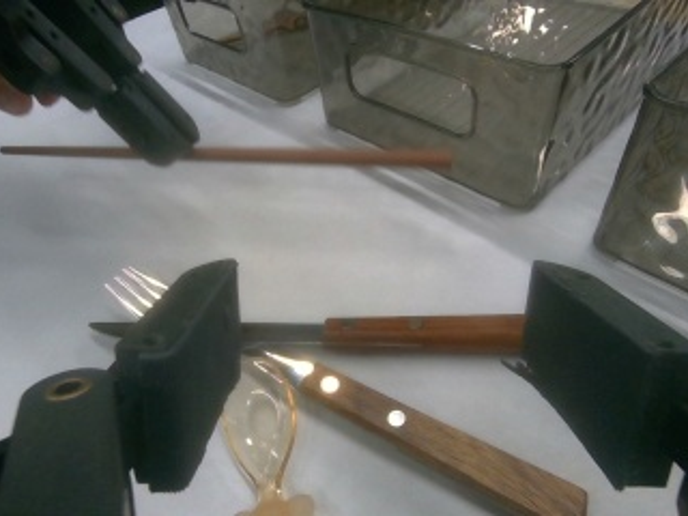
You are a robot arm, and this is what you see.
Figure out whether the point at x=183, y=377 or the point at x=91, y=201 is nearer the camera. Tell me briefly. -> Should be the point at x=183, y=377.
what depth is the point at x=499, y=385 at
Measure in meters. Tell me briefly. -> It's 0.177 m away.
Which lies at a shorter distance from the camera: the point at x=136, y=248 or the point at x=495, y=132? Tell me briefly. -> The point at x=495, y=132, I think.
Which one is deeper in the image, the point at x=314, y=48 or the point at x=497, y=177? Tell me briefly. -> My answer is the point at x=314, y=48.
How much distance lies between the point at x=499, y=385 and the point at x=314, y=48, point to point? Measure in meters. Tell me briefly. -> They're about 0.208 m apart.
